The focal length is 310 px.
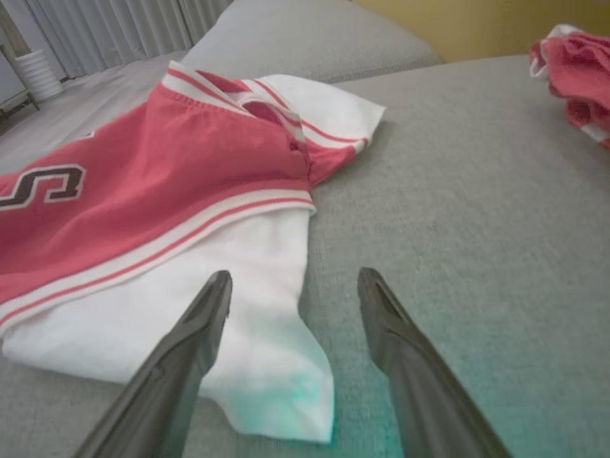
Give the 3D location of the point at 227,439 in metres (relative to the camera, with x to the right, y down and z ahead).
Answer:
(-0.027, 0.074, 0.102)

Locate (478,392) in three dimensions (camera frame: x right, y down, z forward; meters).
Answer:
(0.059, 0.055, 0.103)

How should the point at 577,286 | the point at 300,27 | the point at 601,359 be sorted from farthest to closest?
the point at 300,27 → the point at 577,286 → the point at 601,359

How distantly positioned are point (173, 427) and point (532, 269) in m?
0.14

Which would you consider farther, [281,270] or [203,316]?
[281,270]

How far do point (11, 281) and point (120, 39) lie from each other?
387.9 centimetres

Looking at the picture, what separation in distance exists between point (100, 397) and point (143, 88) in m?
2.62

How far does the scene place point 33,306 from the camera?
0.432 ft

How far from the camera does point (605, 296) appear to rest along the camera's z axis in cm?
12.1

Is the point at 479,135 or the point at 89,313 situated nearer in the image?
the point at 89,313

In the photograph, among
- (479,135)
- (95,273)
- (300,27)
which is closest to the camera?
(95,273)

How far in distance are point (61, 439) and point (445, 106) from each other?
308mm

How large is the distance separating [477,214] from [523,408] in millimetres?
90

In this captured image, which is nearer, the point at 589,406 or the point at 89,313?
the point at 589,406

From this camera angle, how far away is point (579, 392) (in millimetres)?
99

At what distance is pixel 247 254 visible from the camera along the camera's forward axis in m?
0.15

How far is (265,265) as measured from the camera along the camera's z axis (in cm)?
14.4

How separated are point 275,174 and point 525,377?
14.2cm

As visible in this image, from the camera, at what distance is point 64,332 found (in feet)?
0.41

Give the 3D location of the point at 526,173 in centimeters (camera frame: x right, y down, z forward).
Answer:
(12.2, -3.0, 17.8)

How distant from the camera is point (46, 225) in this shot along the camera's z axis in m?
0.18

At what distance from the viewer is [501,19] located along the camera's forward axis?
1.504 ft

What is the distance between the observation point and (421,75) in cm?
33.3
